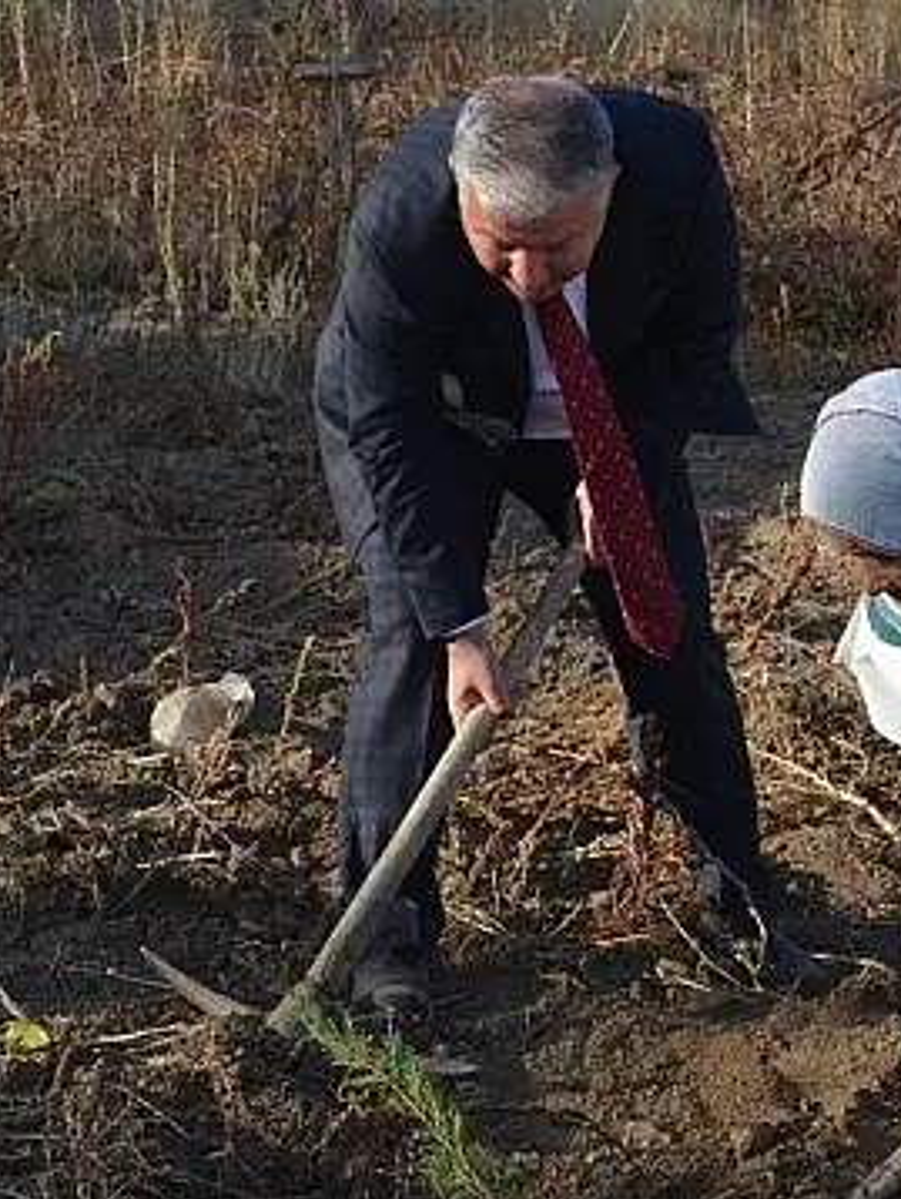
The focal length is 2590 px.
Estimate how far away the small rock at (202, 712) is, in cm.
500.4
